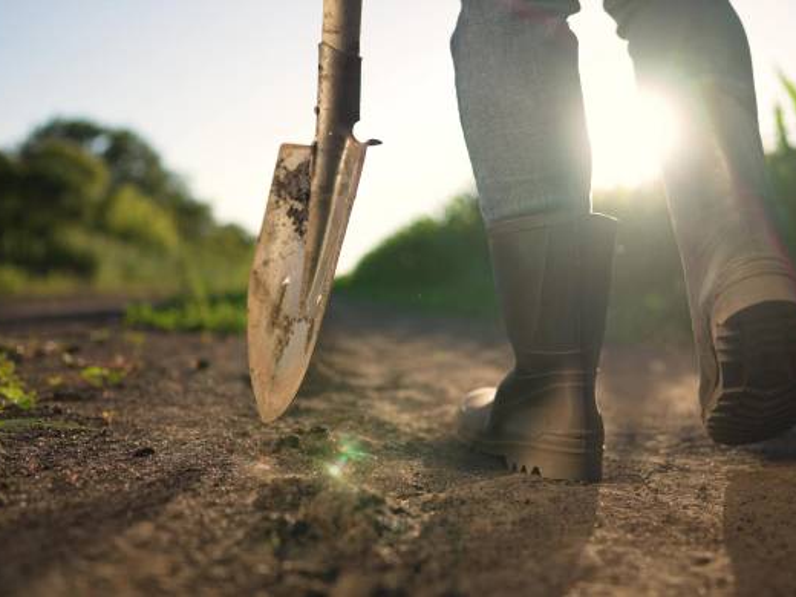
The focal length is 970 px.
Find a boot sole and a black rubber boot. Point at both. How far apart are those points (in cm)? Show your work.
Boot sole: pixel (542, 459), depth ≈ 100.2 cm
Black rubber boot: pixel (547, 346), depth ≈ 102.3 cm
Offset across the image ≈ 11.6 cm
Depth offset = 102.3 − 100.2 = 2.1 cm
Distance = √(offset across the image² + depth offset²) = √(11.6² + 2.1²) = 11.8 cm
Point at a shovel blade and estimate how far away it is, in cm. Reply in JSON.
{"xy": [296, 271], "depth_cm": 100.1}
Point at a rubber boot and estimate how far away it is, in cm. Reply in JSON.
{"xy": [737, 274], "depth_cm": 93.0}
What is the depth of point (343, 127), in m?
1.02
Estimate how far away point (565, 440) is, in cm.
98.7
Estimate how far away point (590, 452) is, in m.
0.98
